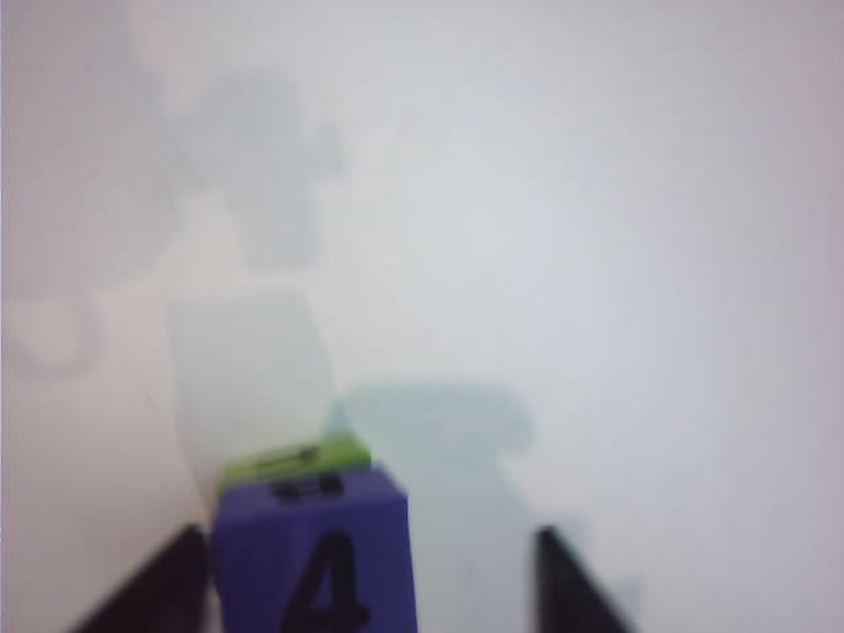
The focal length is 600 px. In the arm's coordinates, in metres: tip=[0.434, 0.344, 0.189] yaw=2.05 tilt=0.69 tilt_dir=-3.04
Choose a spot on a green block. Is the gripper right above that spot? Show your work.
Green block: at (338, 451)
Where the gripper would land: (301, 437)
Error right in the image: about 0.011 m
Error up in the image: about -0.002 m
Image right, in the arm's axes = (cos(yaw), sin(yaw)) = (cos(2.05), sin(2.05)) = (-0.461, 0.887)
Image up, in the arm's axes = (-sin(yaw), cos(yaw)) = (-0.887, -0.461)
Move = error right * image right + error up * image up = 0.011 * (-0.461, 0.887) + (-0.002) * (-0.887, -0.461) = (-0.003, 0.011) m
New position = tip + move = (0.434, 0.344) + (-0.003, 0.011) = (0.431, 0.355) m
Length of the move = sqrt((-0.003)^2 + 0.011^2) = 0.011 m
Lined up (within 0.02 m)? 0.011 < 0.02, so yes
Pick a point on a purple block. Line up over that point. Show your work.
Purple block: at (311, 550)
Where the gripper would land: (301, 437)
Error right in the image: about -0.004 m
Error up in the image: about -0.016 m
Image right, in the arm's axes = (cos(yaw), sin(yaw)) = (cos(2.05), sin(2.05)) = (-0.461, 0.887)
Image up, in the arm's axes = (-sin(yaw), cos(yaw)) = (-0.887, -0.461)
Move = error right * image right + error up * image up = -0.004 * (-0.461, 0.887) + (-0.016) * (-0.887, -0.461) = (0.016, 0.004) m
New position = tip + move = (0.434, 0.344) + (0.016, 0.004) = (0.450, 0.348) m
Length of the move = sqrt(0.016^2 + 0.004^2) = 0.016 m
Already lined up (within 0.02 m)? 0.016 < 0.02, so yes
